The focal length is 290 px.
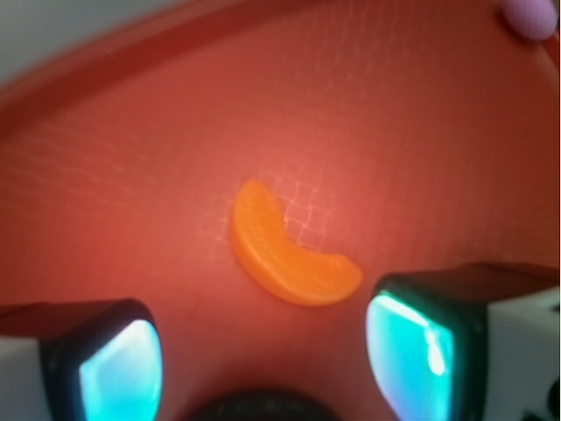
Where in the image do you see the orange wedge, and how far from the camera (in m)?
(285, 250), 0.108 m

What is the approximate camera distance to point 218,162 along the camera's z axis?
12.7 cm

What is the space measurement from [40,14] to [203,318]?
16.4 cm

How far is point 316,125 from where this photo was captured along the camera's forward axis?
0.13m

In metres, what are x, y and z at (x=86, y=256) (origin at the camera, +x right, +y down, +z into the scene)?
(-0.075, 0.017, 0.117)

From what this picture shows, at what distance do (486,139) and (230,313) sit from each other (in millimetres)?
149

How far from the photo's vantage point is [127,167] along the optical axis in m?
0.12

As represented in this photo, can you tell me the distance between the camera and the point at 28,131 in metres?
0.12

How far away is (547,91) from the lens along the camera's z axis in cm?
14.6

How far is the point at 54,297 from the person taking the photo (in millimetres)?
113

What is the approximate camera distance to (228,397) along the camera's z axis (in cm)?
10.8

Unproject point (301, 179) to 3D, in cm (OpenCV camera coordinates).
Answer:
(1.6, -1.6, 12.8)

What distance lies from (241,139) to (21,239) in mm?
105

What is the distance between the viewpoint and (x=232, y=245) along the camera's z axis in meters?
0.12

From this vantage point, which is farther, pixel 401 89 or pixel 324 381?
pixel 401 89

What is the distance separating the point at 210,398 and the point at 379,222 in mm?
100
